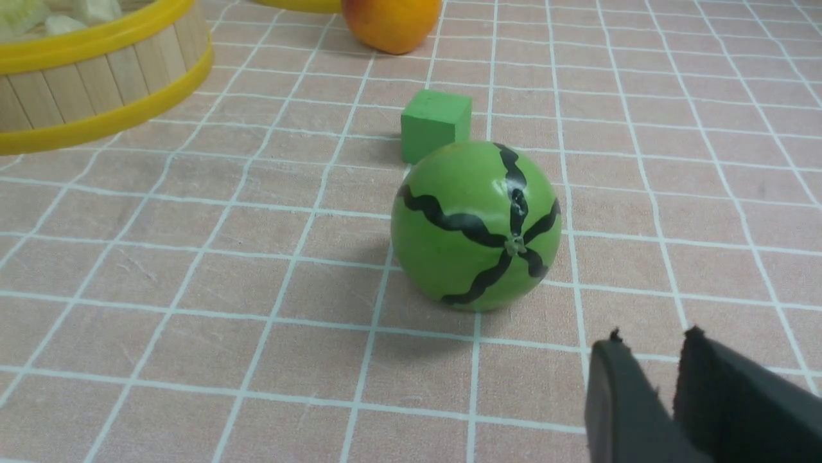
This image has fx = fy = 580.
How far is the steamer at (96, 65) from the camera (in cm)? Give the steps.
Physical size ≈ 7.0 cm
Endpoints: (86, 28), (116, 132)
Apparent size = sqrt((116 - 86)^2 + (132 - 28)^2) = 108 px
Distance = focal length * physical size / apparent size = 580 * 7.0 / 108 = 37.6 cm
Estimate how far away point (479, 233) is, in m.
0.230
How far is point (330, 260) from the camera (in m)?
0.308
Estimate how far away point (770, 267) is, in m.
0.306
